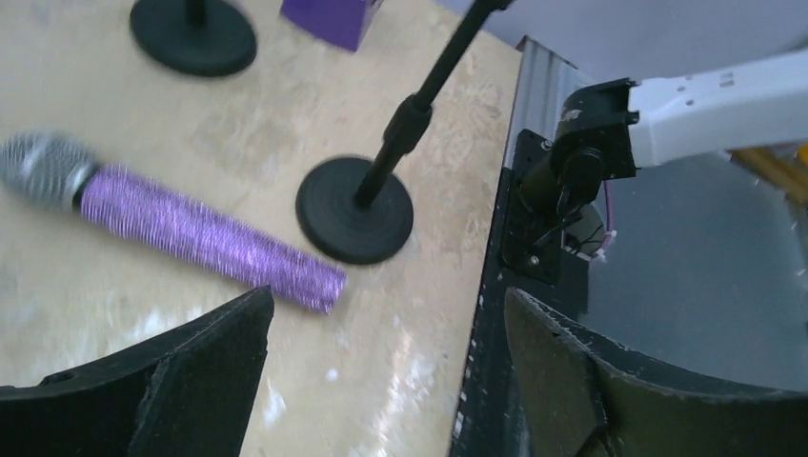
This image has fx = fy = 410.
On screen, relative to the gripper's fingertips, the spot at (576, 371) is lower.
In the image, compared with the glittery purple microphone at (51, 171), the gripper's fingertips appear lower.
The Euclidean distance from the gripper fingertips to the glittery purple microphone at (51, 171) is 10 inches.
